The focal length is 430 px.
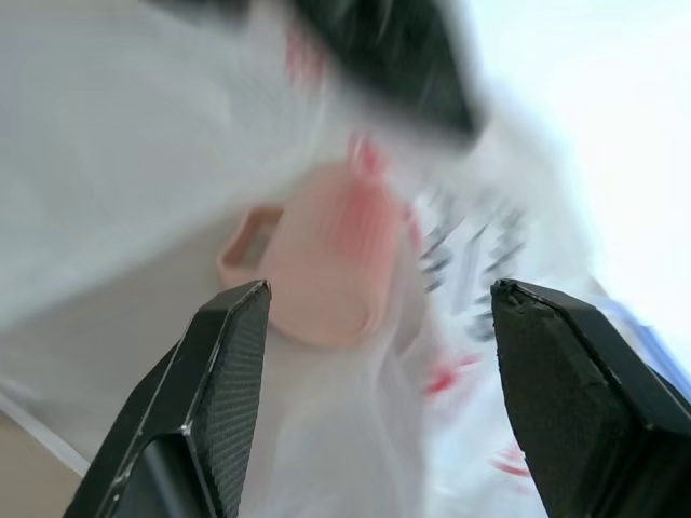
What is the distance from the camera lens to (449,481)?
21.5cm

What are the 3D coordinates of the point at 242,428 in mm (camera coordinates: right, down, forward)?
(-18, 31, 78)

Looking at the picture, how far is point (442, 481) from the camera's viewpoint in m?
0.213

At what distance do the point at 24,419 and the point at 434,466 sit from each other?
0.185 meters

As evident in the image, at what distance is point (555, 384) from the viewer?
72mm

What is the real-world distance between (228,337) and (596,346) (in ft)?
0.196

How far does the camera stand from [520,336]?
0.084 metres

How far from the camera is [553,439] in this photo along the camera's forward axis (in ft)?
0.238

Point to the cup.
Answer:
(323,271)

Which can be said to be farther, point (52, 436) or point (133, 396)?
point (52, 436)

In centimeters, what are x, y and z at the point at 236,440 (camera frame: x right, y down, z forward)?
(-1.8, 3.2, 7.4)

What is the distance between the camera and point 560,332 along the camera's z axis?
0.238 feet

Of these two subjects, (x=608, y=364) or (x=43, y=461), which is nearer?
(x=608, y=364)

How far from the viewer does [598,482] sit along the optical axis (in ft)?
0.205

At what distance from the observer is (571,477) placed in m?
0.067
